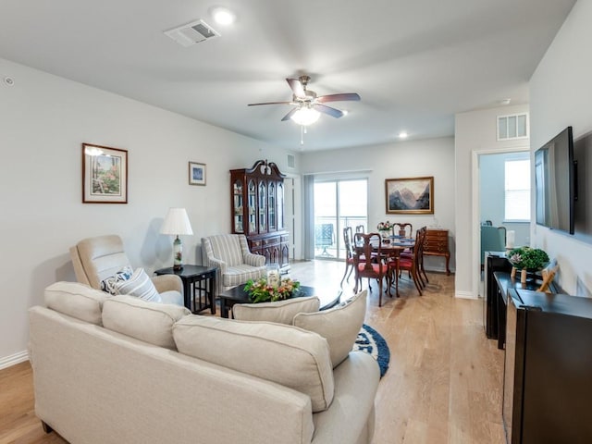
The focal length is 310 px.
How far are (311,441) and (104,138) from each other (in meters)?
3.59

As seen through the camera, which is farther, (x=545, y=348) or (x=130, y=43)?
(x=130, y=43)

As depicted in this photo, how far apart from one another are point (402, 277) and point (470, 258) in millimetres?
1551

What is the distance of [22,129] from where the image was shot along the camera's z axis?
274 centimetres

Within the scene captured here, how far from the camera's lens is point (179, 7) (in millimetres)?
1995

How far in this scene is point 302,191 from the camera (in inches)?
294

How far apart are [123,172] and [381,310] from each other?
352cm

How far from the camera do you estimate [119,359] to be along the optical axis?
1359 millimetres

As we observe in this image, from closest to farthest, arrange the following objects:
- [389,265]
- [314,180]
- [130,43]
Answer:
[130,43]
[389,265]
[314,180]

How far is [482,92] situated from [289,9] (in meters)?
2.61

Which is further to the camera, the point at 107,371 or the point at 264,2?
the point at 264,2

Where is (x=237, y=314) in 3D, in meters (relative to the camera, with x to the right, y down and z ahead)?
(-0.27, 0.42, 1.40)

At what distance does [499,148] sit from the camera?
4074 millimetres

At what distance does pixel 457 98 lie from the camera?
3.71m

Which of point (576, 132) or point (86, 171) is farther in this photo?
point (86, 171)

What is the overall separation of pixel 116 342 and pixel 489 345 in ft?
10.2

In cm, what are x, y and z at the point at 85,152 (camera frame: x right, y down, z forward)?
(-217, -72, 319)

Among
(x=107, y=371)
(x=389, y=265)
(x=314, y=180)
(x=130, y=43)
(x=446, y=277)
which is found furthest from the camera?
(x=314, y=180)

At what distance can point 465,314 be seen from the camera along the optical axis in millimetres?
3736

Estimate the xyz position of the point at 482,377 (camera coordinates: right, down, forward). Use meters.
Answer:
(1.44, 1.20, 2.38)

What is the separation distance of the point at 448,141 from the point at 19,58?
620 cm

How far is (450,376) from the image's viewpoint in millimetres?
2424

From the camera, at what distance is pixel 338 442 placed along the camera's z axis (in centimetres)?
104
